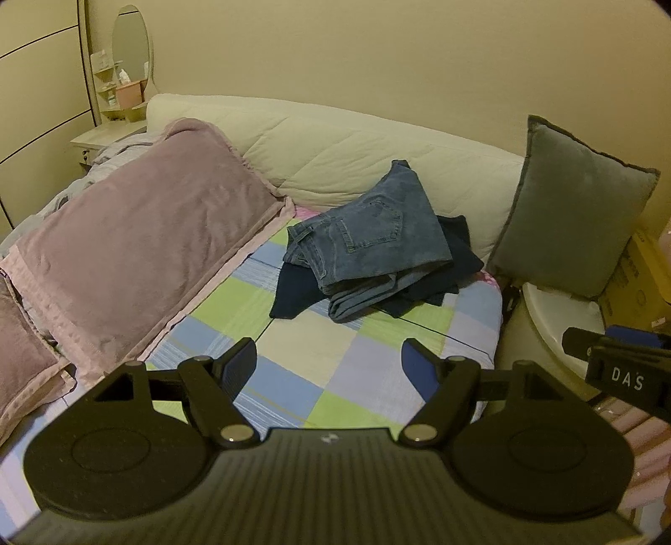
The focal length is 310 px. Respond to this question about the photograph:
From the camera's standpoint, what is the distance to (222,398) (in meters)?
0.076

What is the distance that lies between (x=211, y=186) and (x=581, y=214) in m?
0.976

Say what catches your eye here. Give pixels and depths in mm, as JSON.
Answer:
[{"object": "bed", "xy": [318, 369], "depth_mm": 580}, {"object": "cream headboard cushion", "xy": [335, 159], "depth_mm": 829}, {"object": "jeans", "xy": [369, 247], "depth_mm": 648}, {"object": "grey cushion", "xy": [575, 214], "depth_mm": 588}, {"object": "mauve pillow", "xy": [139, 251], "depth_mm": 620}, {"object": "dark navy garment", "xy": [444, 273], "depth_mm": 700}]

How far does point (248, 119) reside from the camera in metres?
0.881

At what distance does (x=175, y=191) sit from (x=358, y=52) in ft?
2.191

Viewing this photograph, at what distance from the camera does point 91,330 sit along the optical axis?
49.5cm

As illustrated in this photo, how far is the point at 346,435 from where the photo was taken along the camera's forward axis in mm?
63

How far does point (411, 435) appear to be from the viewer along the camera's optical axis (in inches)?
2.45

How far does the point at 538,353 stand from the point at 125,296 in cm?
101.3

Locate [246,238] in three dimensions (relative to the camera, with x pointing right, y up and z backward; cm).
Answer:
(-23.8, 10.8, -82.4)

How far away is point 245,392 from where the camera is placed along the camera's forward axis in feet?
1.760

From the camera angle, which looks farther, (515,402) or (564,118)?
(564,118)

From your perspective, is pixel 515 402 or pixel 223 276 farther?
pixel 223 276

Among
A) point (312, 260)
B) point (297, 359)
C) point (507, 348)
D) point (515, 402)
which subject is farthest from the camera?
point (507, 348)

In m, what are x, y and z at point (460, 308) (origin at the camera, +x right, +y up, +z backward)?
(0.298, -0.071, -0.700)

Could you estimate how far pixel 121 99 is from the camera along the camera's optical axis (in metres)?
1.120

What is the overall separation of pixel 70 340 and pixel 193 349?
0.289 m

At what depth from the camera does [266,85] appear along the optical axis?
0.943 m
